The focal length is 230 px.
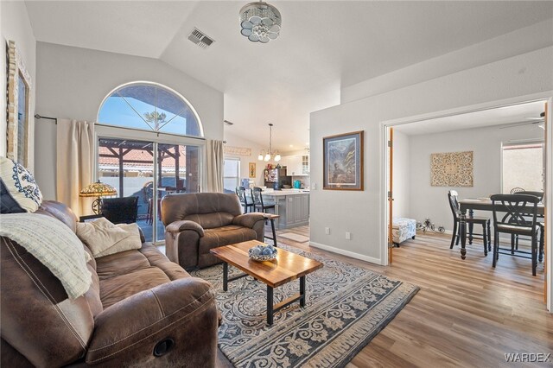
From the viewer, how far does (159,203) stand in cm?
445

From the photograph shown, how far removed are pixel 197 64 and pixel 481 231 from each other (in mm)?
6467

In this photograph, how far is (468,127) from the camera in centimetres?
486

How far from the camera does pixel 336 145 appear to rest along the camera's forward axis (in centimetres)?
386

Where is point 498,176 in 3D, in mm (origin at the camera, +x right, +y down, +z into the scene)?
(4397, -146, 4605)

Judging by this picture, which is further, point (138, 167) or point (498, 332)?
point (138, 167)

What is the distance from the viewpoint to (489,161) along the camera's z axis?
15.4 feet

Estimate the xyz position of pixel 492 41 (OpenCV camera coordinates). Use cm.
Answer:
(254, -168, 273)

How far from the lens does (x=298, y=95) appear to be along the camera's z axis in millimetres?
4781

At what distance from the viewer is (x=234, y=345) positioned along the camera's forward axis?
5.57 feet

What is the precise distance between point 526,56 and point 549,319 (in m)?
2.44

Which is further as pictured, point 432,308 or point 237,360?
point 432,308

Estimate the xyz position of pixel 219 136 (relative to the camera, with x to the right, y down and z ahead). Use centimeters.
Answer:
(-125, -104, 514)

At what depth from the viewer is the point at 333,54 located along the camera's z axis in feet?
11.2

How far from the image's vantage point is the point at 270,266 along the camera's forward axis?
2.04 metres

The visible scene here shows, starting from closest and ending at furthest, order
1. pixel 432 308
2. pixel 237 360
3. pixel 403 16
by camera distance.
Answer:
pixel 237 360 → pixel 432 308 → pixel 403 16

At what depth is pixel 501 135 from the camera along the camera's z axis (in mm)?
4543

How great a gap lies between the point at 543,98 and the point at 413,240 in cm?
314

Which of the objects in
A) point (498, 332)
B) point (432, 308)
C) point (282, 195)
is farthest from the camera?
point (282, 195)

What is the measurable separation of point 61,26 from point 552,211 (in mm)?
5902

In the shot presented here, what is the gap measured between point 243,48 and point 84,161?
2.99m

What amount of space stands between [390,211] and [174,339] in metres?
3.13
